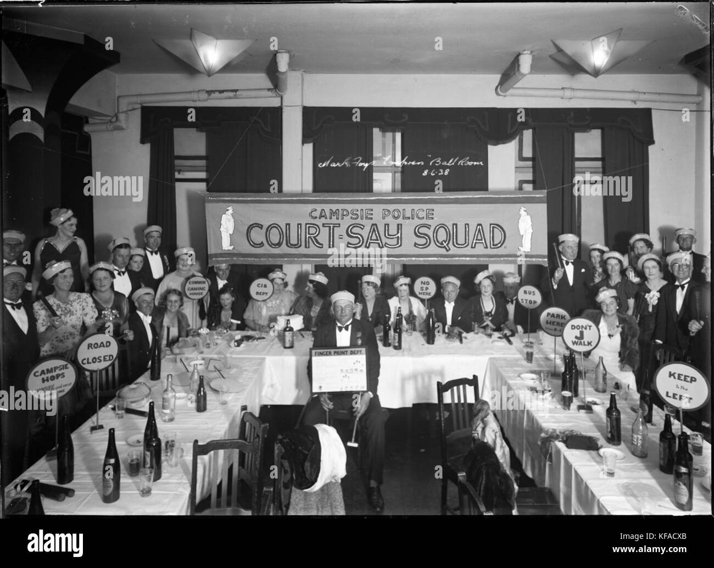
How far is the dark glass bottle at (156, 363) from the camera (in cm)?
325.8
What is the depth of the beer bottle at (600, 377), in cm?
311.5
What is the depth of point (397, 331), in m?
4.148
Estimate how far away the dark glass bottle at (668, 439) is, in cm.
225.0
